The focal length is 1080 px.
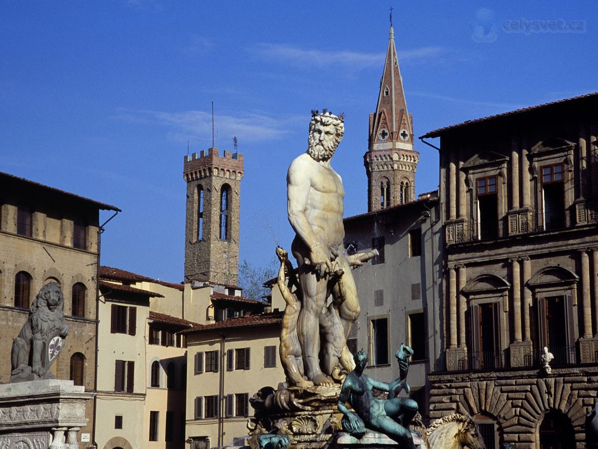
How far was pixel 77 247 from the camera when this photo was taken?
197ft

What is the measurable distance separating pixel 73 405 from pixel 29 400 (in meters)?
0.90

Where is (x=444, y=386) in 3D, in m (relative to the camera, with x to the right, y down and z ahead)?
(6.80, 7.54, 50.34)

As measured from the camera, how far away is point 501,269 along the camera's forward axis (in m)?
50.3

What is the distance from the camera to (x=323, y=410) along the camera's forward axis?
1309 cm

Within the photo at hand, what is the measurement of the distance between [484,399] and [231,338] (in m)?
19.4

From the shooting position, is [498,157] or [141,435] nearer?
[498,157]

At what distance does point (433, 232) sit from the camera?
53688 mm

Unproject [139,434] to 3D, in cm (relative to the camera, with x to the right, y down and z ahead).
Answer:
(-930, 1225, 6306)

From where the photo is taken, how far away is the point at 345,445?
9.86m

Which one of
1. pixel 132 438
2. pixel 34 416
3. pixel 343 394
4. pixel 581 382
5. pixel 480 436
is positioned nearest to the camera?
pixel 343 394

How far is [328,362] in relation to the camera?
1385 centimetres

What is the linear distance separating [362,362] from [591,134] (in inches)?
1588

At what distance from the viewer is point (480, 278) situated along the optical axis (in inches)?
2014

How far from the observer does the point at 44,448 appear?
18.3m

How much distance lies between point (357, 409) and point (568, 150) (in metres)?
40.8

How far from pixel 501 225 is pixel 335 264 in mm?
37967

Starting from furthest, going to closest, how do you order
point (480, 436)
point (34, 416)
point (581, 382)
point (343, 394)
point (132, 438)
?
point (132, 438), point (581, 382), point (34, 416), point (480, 436), point (343, 394)

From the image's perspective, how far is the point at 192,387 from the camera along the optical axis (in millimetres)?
65250

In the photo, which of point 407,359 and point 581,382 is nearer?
point 407,359

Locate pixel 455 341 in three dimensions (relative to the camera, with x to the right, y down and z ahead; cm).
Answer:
(742, 551, 5116)

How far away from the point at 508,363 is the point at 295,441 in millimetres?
37123

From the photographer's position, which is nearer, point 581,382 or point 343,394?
point 343,394
